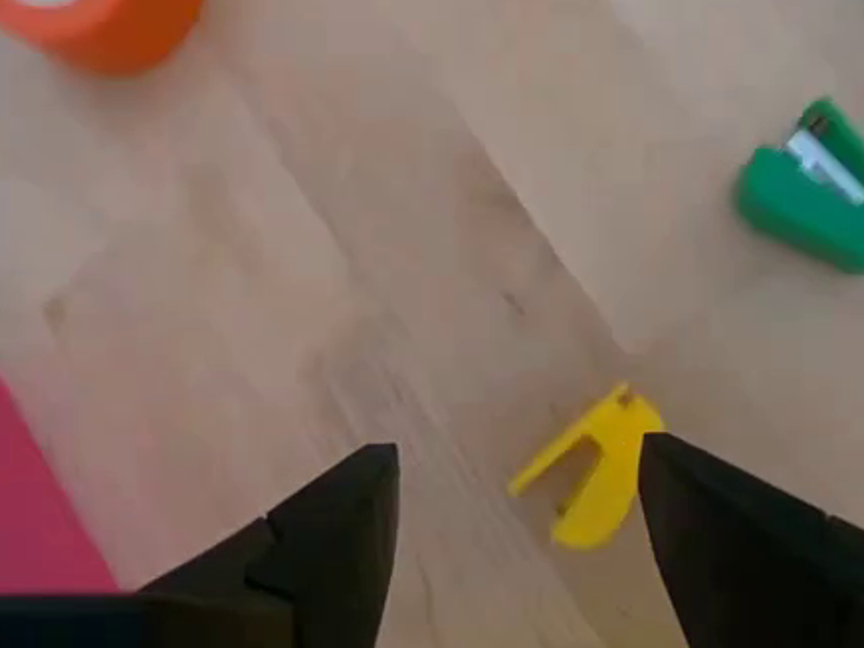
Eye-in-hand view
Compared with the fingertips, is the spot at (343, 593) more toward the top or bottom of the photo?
bottom
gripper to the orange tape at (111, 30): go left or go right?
left
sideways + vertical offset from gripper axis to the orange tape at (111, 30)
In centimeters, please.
left 10.5 and up 7.7
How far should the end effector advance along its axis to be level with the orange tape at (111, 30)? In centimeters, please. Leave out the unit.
9.6
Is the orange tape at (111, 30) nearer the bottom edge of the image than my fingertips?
no
